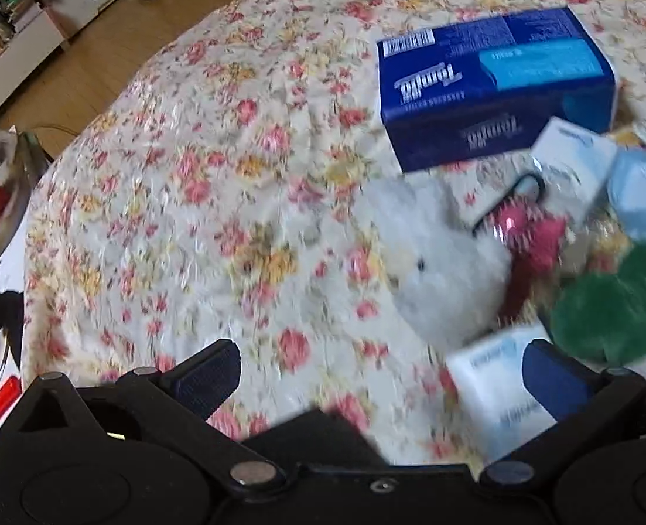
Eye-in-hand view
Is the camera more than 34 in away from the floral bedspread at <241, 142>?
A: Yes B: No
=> B: No
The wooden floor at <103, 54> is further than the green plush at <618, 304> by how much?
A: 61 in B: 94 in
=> A: 61 in
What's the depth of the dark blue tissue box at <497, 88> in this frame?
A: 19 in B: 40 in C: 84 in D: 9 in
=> D: 9 in
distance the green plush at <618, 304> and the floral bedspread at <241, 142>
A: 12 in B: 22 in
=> A: 12 in
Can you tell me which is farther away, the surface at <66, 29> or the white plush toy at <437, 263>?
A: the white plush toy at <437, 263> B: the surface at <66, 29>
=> B: the surface at <66, 29>
